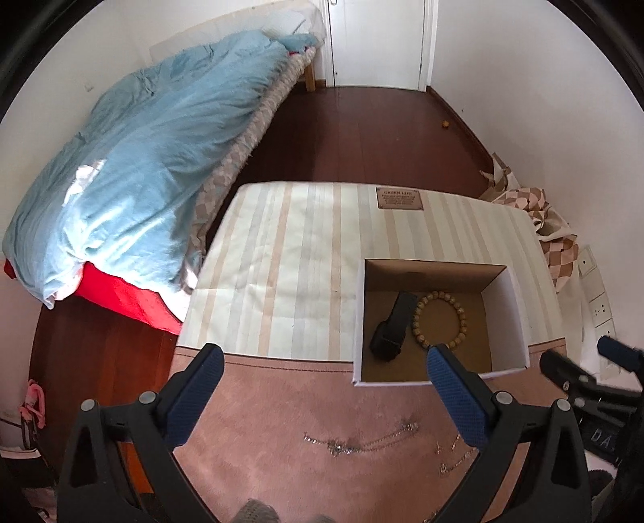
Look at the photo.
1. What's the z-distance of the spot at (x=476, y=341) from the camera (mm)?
I'd say 256 millimetres.
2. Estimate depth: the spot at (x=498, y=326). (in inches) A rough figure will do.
It's about 9 inches away.
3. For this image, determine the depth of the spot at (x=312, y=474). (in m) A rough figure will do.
About 0.20 metres.
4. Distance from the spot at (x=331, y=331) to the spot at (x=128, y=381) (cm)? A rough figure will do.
Straight line: 92 centimetres.
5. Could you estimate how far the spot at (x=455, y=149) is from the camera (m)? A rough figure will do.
1.20 metres.
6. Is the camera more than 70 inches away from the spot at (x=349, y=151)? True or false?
False.
